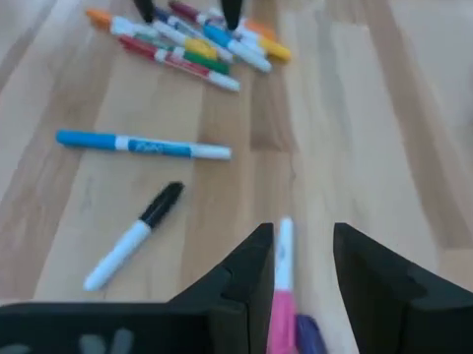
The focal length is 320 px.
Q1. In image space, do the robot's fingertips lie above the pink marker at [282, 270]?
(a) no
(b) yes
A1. b

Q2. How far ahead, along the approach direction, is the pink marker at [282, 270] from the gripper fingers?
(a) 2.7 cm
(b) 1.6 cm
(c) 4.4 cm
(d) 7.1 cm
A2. d

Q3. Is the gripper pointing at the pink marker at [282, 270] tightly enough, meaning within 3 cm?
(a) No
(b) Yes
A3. a

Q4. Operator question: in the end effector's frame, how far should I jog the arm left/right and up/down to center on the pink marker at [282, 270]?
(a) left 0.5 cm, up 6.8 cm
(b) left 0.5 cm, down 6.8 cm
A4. b

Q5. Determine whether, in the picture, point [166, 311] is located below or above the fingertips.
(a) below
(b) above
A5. a

